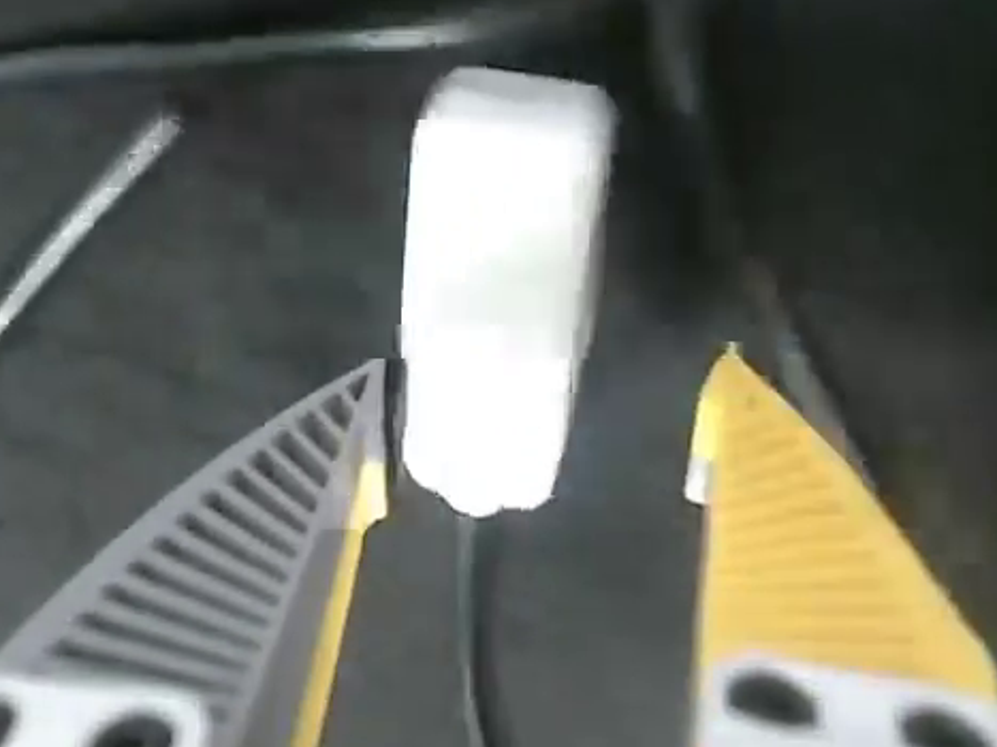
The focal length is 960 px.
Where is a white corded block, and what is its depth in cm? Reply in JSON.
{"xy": [509, 148], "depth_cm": 11.4}
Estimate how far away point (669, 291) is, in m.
0.14
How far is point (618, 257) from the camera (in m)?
0.14
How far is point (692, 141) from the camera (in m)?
0.13
